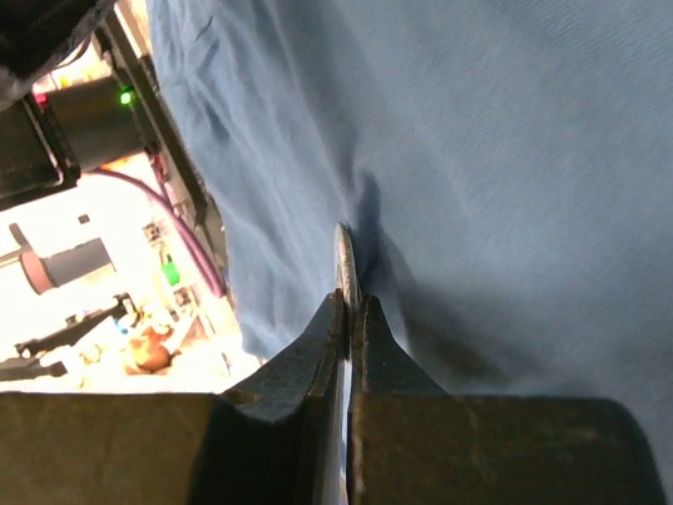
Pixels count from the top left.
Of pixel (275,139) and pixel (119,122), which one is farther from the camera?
Probably pixel (119,122).
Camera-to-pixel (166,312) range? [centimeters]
The depth is 98.8 centimetres.
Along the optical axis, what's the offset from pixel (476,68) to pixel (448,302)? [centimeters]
Roughly 3.9 centimetres farther from the camera.
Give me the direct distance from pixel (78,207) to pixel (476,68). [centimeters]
~73.8 centimetres
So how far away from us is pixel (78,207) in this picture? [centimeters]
Close to 71.0 centimetres.
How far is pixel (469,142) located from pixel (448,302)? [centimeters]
Close to 4.4 centimetres.
